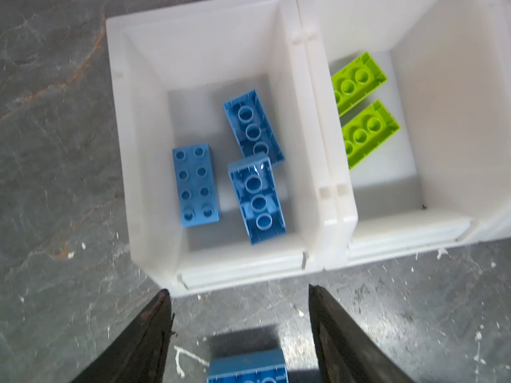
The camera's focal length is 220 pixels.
> If the gripper swept sideways toward the lime green brick at 361,77, which of its sides, right or left, would the gripper reach last, as seen from the camera?
right
> Excluding the object nearer the right edge of the view, which one remains, the studded blue brick at 252,178 or the lime green brick at 361,77?
the studded blue brick
> If objects in the photo were listed from top to bottom, which of the lime green brick at 361,77 or the studded blue brick at 252,178 would come later?
the studded blue brick
